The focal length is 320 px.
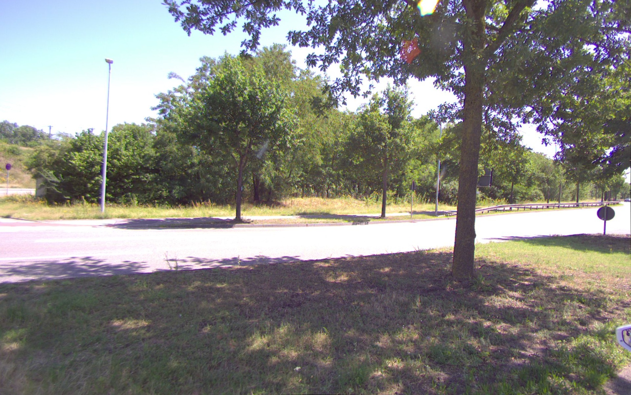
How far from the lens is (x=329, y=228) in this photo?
53.0 ft

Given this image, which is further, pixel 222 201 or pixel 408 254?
pixel 222 201

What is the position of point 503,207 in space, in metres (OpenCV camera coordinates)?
(21.57, 0.85, 37.66)

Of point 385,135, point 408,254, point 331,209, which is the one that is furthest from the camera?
point 331,209

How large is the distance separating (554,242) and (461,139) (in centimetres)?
835

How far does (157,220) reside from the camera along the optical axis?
17.7 meters

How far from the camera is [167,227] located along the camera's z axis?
1467cm

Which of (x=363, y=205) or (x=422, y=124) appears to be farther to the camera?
(x=363, y=205)

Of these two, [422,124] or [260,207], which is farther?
[260,207]

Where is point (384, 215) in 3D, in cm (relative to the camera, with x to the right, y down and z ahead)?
(477, 107, 2327)

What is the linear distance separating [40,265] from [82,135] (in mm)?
21166

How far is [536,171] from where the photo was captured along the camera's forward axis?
141 feet

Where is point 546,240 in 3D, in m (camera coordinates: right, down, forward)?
(7.90, 1.35, 11.21)

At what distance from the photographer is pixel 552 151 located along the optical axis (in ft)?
21.9

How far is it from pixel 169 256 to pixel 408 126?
251 inches

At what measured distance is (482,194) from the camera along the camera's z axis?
46233mm

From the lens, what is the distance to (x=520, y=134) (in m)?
7.99

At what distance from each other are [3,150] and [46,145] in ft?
124

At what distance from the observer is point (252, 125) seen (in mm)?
16927

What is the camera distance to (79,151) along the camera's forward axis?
74.9 feet

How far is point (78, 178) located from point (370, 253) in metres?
23.2

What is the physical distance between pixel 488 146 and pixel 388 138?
43.1ft

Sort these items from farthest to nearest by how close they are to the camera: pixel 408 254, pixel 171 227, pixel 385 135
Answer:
pixel 385 135
pixel 171 227
pixel 408 254
